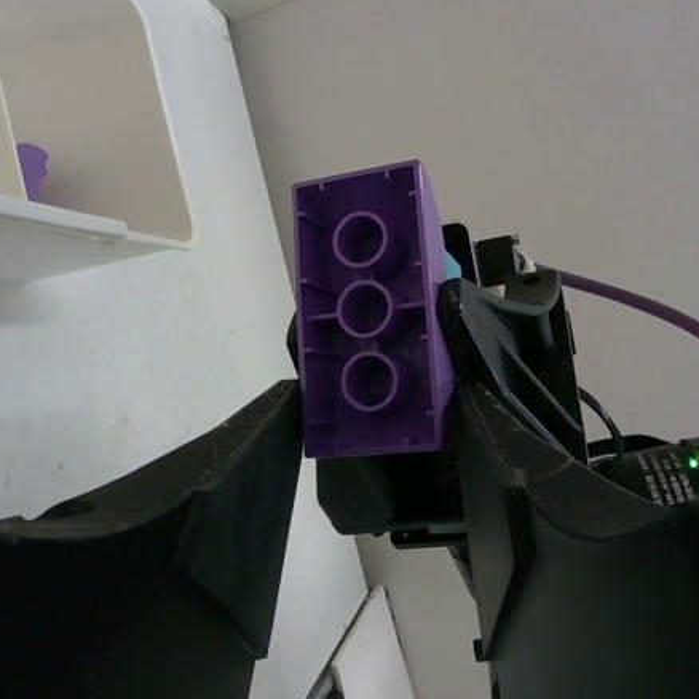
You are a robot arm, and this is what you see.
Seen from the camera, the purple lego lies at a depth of 14.4 cm.
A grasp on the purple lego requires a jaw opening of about 3.2 cm.
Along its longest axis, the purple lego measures 6.5 cm.
